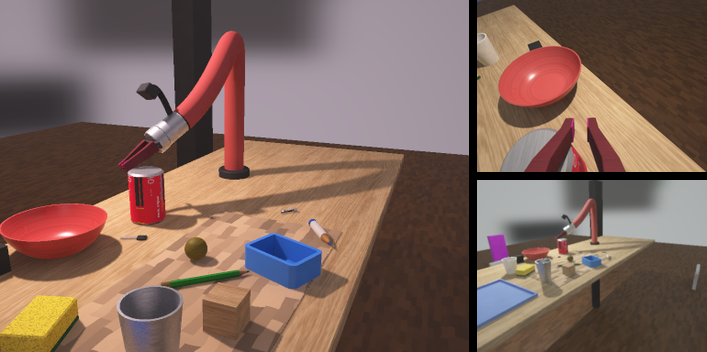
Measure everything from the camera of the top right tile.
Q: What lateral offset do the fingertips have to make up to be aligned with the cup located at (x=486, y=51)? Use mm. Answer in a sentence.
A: To line the gripper up with the cup located at (x=486, y=51), it needs to move 288 mm left.
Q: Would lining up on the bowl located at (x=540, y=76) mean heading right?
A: no
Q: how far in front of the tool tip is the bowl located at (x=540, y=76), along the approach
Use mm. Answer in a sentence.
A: In the gripper's forward direction, the gap from the tips to the bowl located at (x=540, y=76) measures 225 mm.
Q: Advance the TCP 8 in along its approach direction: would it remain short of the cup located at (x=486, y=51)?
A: yes
